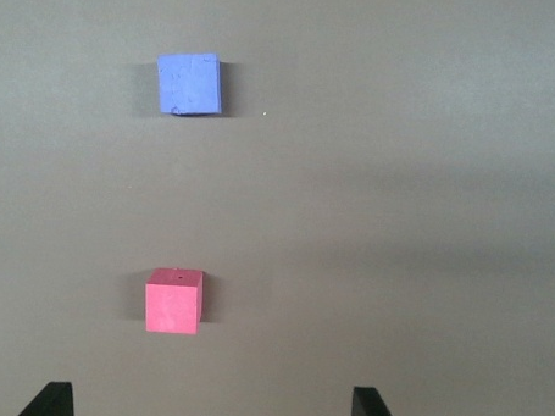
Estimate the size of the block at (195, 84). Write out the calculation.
True span ≈ 6.4 cm
Endpoints: (158, 86), (219, 83)
Apparent span = √((219 − 158)² + (86 − 83)²) = 61 px
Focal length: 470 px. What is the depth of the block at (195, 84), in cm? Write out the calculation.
Distance = focal length × true span ÷ apparent span = 470 × 6.4 ÷ 61 = 49.3 cm
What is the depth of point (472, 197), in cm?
56.9
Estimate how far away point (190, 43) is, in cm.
53.7
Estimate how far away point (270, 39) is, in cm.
53.4
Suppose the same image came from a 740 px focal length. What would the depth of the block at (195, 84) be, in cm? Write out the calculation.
Distance = focal length × true span ÷ apparent span = 740 × 6.4 ÷ 61 = 77.6 cm
